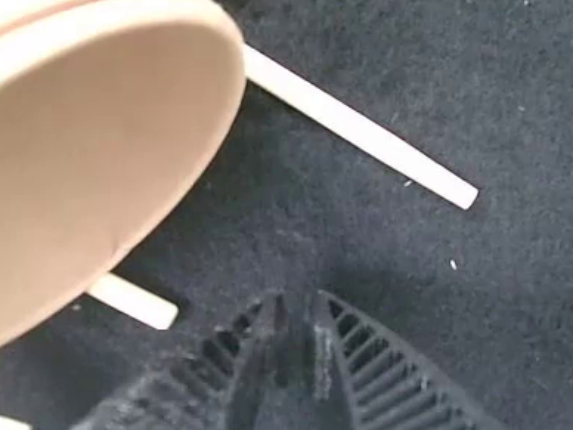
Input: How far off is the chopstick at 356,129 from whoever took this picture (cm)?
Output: Around 13.8 cm.
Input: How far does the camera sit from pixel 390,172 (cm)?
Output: 13.9 cm from the camera.
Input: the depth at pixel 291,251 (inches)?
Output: It's 5.5 in away.
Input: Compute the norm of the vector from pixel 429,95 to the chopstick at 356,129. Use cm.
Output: Looks like 1.7 cm.
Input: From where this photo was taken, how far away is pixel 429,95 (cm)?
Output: 13.7 cm from the camera.
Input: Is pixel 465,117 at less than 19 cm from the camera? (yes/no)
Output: yes
